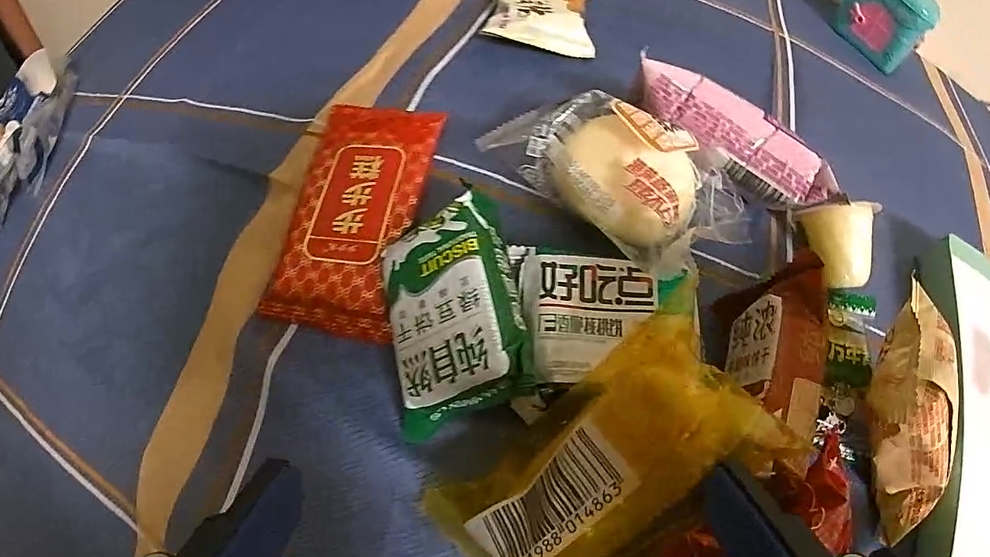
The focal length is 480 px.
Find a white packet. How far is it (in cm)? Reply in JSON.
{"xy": [590, 315], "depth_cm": 15.8}
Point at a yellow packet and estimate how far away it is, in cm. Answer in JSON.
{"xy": [610, 463], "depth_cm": 12.4}
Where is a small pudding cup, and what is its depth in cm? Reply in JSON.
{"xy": [840, 239], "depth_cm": 17.2}
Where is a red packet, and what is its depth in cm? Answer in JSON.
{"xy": [352, 212], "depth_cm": 18.6}
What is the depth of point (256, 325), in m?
0.178
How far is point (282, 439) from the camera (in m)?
0.162
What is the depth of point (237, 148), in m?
0.210
